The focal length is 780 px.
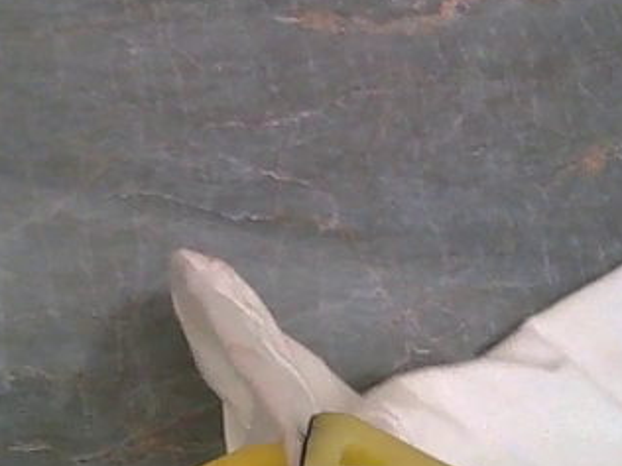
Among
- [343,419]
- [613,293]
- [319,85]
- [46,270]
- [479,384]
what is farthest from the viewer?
[613,293]

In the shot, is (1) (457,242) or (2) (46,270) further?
(1) (457,242)

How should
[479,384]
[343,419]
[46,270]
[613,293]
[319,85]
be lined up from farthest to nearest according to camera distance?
[613,293] > [319,85] > [479,384] > [46,270] > [343,419]

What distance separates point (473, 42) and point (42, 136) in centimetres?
22.5

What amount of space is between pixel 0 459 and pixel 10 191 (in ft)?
0.336

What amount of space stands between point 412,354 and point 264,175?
105 mm

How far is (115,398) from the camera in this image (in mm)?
306

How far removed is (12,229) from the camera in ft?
1.001

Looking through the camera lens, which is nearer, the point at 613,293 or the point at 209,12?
the point at 209,12

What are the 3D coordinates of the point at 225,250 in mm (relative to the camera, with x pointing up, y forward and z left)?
(-7, 334, 37)

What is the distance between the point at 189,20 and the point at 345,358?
6.64 inches

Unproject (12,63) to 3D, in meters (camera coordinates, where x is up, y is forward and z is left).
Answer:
(0.071, 0.318, 0.126)

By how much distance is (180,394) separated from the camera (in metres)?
0.316

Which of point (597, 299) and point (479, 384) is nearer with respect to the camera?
point (479, 384)

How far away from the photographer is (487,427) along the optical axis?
0.338 m

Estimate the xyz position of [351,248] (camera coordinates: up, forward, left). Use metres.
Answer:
(-0.007, 0.355, -0.018)

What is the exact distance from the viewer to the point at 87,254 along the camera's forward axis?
31.4 cm

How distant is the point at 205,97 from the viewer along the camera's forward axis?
13.61 inches

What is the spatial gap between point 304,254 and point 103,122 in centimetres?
10.5

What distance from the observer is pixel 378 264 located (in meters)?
0.358

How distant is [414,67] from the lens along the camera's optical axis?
38.9 cm

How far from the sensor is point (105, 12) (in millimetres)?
337

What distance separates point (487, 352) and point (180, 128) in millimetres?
174
